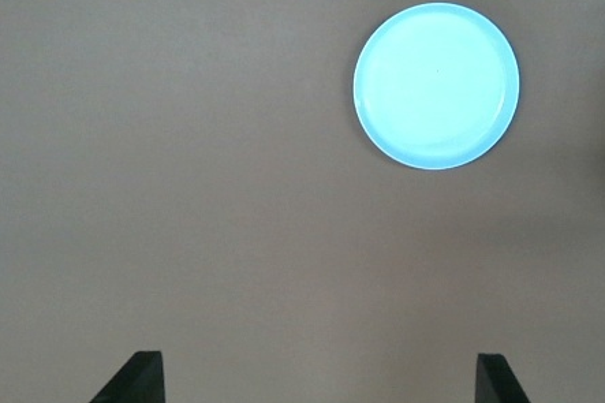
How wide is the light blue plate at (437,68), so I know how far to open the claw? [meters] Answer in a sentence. For the light blue plate at (437,68), the width is 0.184 m.
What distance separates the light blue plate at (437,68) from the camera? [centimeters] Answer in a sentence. Relative to the camera, the light blue plate at (437,68) sits at a depth of 60.1 cm.
